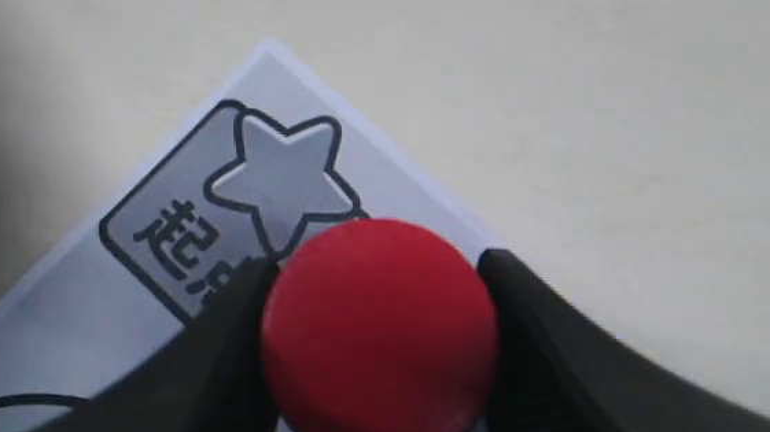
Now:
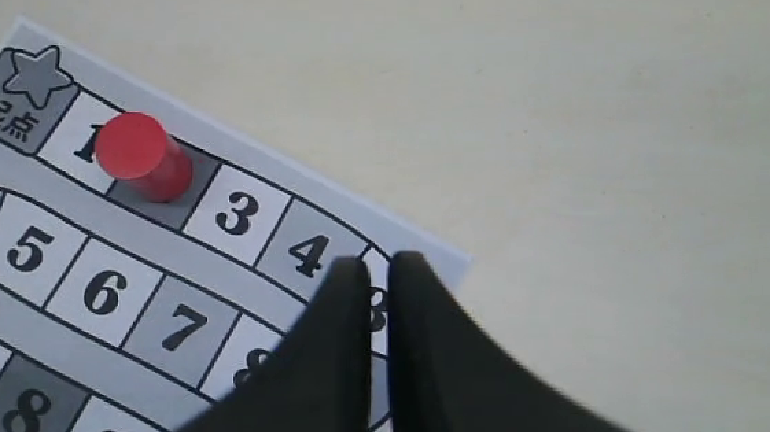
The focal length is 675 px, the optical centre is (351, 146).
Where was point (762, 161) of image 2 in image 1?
out of view
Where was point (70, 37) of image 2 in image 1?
[367, 105]
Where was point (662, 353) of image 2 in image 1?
out of view
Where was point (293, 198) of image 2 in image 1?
out of view
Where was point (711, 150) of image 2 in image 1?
out of view
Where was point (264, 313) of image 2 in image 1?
out of view
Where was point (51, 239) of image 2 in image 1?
out of view
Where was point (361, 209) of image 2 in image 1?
out of view
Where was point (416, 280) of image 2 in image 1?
on the gripper
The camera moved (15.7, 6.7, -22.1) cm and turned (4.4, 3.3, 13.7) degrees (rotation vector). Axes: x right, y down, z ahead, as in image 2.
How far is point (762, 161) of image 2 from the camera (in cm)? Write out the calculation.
Match in image 1: out of view, so can't triangulate
Depth ≈ 38.1 cm
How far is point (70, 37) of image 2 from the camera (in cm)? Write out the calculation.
Match in image 1: (367, 105)
Lens distortion: small
Without the rotation = (367, 105) rotated by (-4.4, -3.3, -13.7) degrees = (324, 158)
Shift in x = 324 − 70 = 254 px
Pixels from centre = 324 − 351 = -27 px
Depth = (focal length × move right − pixels from centre × move ahead) / shift = (675 × 15.7 − (-27) × (-22.1)) / 254 = (10597.5 − 596.7) / 254 = 10000.8 / 254 = 39.4 cm
